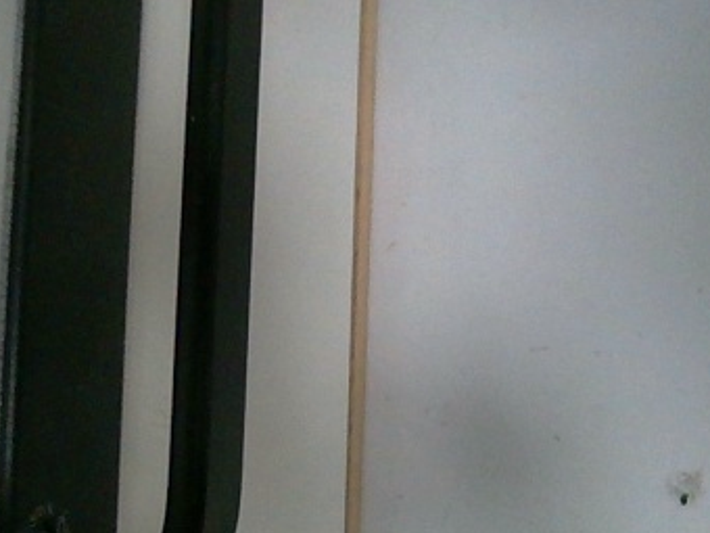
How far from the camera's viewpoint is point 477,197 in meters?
0.280

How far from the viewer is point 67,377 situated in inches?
5.32

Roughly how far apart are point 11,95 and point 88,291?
34mm

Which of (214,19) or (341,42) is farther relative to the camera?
(341,42)

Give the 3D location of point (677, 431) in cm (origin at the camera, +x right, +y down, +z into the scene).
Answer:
(9.5, 4.9, 24.9)

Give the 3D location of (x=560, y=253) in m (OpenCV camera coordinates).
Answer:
(0.065, -0.004, 0.268)

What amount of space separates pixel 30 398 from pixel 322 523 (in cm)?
13.9

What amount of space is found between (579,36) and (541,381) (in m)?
0.111

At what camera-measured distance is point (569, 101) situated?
0.274m

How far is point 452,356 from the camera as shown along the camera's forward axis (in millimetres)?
275

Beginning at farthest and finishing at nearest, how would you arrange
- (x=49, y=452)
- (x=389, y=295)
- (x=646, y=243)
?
(x=389, y=295)
(x=646, y=243)
(x=49, y=452)

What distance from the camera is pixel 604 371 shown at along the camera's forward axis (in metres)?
0.258

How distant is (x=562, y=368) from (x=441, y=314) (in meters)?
0.043

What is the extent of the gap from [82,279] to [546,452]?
171mm

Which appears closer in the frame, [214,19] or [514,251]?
[214,19]

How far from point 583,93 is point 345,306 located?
101 mm

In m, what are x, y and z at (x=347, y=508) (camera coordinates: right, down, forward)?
(-0.002, 0.079, 0.267)

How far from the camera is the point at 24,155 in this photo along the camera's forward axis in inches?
5.17

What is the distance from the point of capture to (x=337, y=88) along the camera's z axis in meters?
0.266

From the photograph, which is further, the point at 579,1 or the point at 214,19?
the point at 579,1

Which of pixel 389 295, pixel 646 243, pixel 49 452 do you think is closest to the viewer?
pixel 49 452

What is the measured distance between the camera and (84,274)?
140 millimetres

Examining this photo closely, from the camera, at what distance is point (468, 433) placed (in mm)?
270
